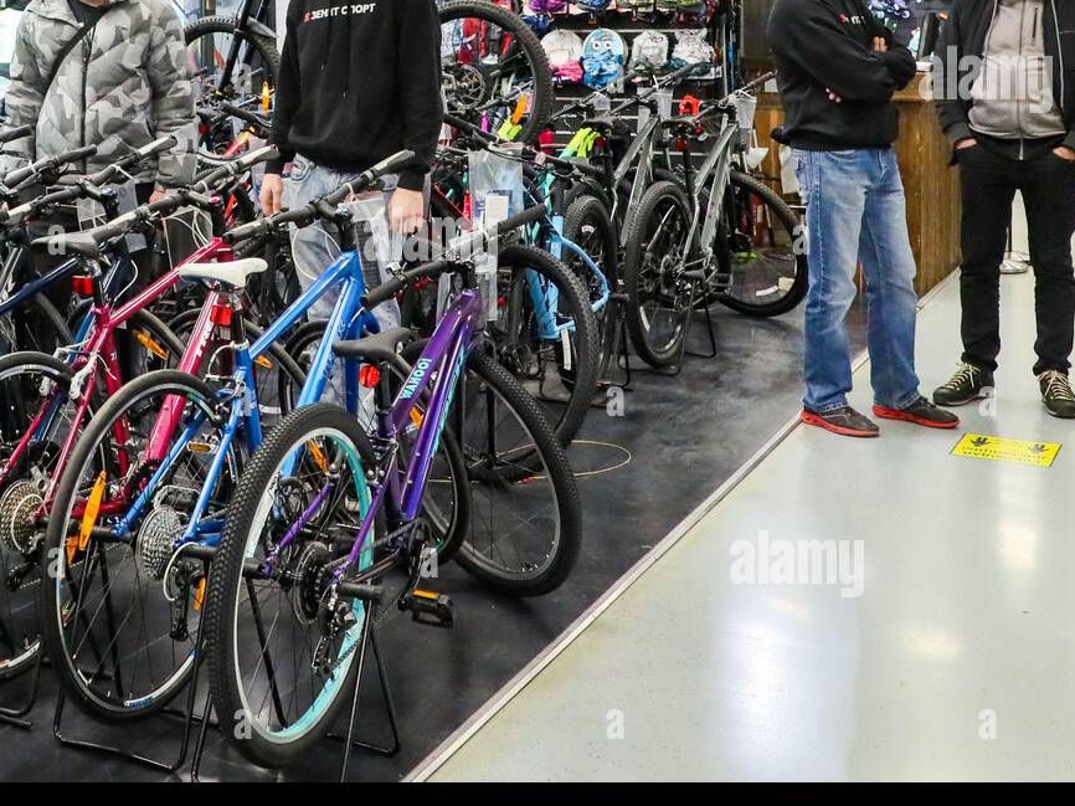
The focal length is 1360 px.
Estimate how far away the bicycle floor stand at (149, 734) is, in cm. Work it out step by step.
Endpoints: (57, 743), (213, 718)
Physical size ≈ 30.3 cm
Size in pixels = sqrt((213 - 57)^2 + (743 - 718)^2) = 158 px
Depth = focal length * physical size / size in pixels = 1360 * 30.3 / 158 = 260.8 cm
